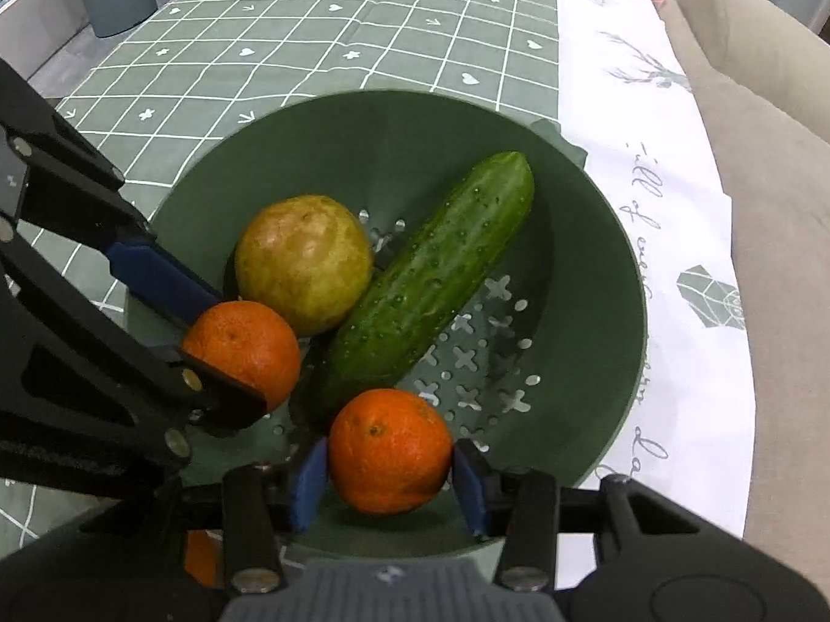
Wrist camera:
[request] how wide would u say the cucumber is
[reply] about 0.035 meters
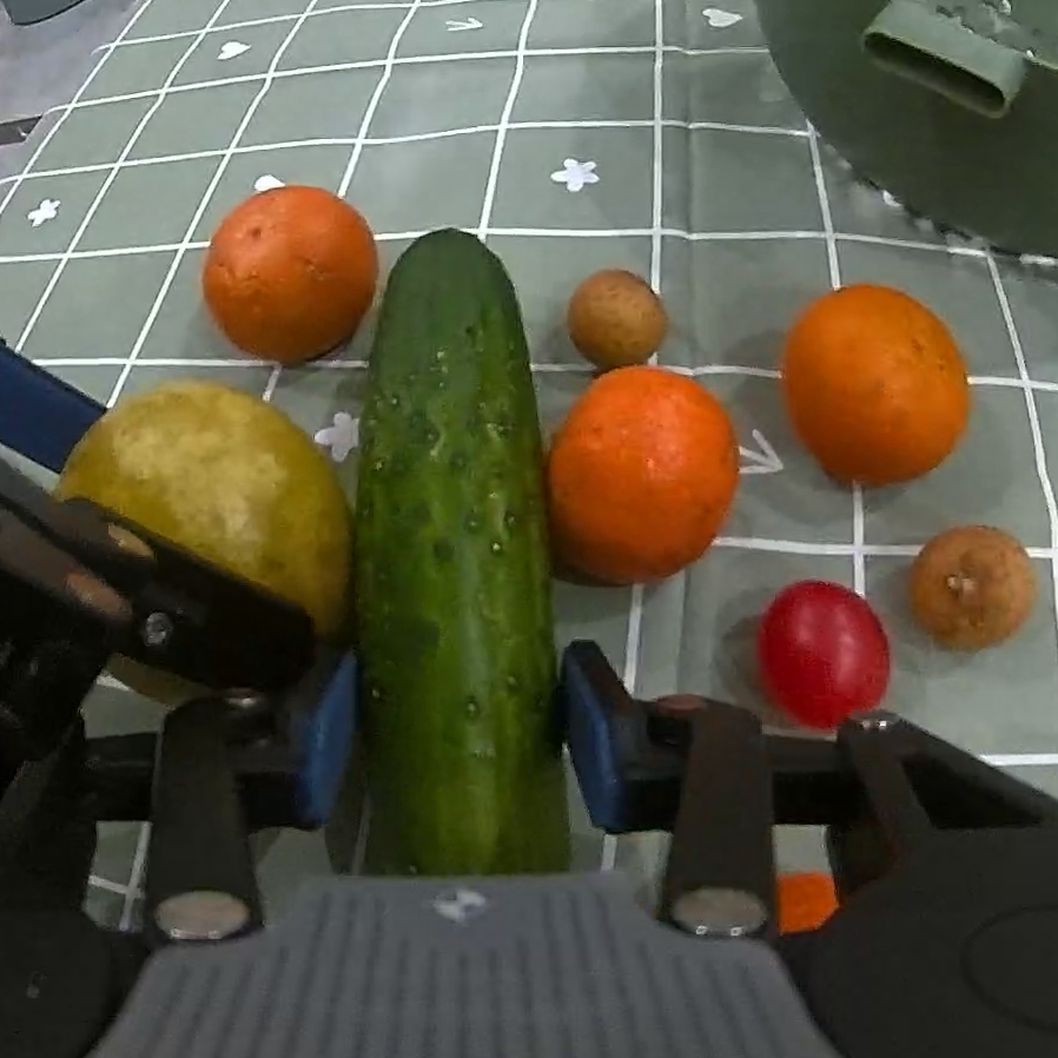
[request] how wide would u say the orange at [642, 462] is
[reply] about 0.036 meters
